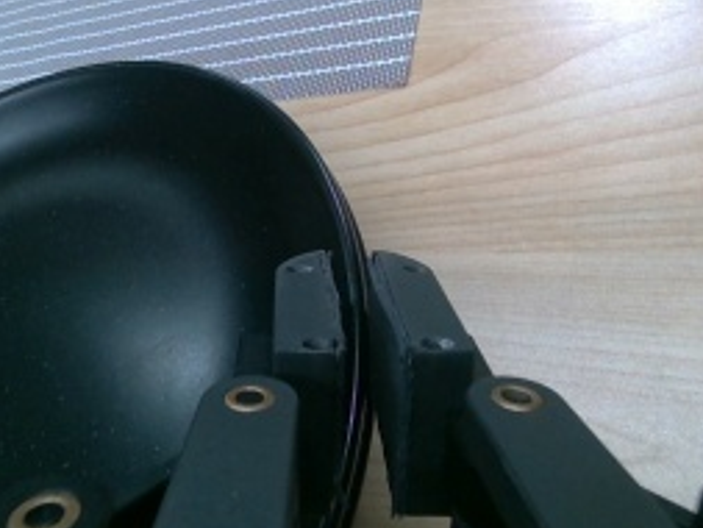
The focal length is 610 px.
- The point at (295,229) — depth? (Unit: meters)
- About 0.136 m.
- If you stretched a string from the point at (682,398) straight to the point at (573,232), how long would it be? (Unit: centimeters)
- About 4.8 cm.
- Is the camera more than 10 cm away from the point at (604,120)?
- Yes.
